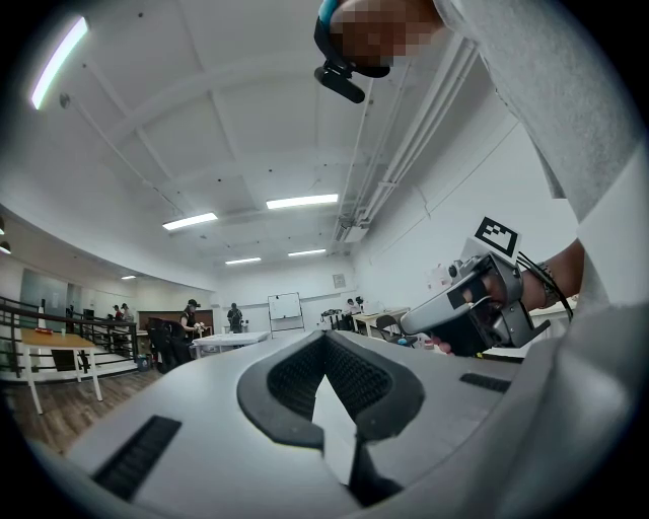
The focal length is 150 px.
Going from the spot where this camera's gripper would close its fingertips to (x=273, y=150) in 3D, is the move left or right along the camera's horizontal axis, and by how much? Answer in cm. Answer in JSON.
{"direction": "left", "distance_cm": 90.0}

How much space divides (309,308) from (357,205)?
13.651 ft

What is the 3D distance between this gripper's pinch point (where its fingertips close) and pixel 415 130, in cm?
226.7

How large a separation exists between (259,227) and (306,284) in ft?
9.421

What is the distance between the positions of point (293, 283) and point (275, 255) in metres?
1.289

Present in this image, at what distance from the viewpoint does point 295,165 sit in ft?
8.858

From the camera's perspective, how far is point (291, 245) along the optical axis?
5560mm

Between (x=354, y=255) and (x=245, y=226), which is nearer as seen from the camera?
(x=245, y=226)

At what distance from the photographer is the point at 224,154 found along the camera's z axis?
2134 mm

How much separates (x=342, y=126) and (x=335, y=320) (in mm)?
5669

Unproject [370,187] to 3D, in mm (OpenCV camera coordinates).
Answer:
(1148, -1740, 3432)

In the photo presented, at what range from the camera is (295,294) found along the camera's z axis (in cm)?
574.6

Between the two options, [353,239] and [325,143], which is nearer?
[325,143]

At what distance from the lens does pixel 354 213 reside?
3.902 m

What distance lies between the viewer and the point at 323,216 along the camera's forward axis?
4.262 metres

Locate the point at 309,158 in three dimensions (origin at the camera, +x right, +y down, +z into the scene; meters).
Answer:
(-0.259, -1.912, 2.615)

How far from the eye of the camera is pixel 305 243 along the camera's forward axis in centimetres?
560.8

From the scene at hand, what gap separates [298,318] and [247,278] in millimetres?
2589

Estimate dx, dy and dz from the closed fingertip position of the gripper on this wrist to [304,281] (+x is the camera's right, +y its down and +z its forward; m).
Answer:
(-0.748, 0.857, 5.875)

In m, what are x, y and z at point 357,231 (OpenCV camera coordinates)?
(0.955, -0.754, 4.192)

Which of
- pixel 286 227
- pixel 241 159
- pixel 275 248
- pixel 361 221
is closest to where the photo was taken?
pixel 241 159

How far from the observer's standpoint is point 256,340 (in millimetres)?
2109

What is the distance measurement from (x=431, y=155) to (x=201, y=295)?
7916 millimetres

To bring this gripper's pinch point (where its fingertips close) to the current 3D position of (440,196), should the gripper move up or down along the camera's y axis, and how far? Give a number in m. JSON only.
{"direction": "up", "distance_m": 0.995}

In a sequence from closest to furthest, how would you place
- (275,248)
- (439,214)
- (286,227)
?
(439,214) → (286,227) → (275,248)

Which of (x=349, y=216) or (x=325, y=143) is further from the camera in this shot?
(x=349, y=216)

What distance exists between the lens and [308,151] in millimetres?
2471
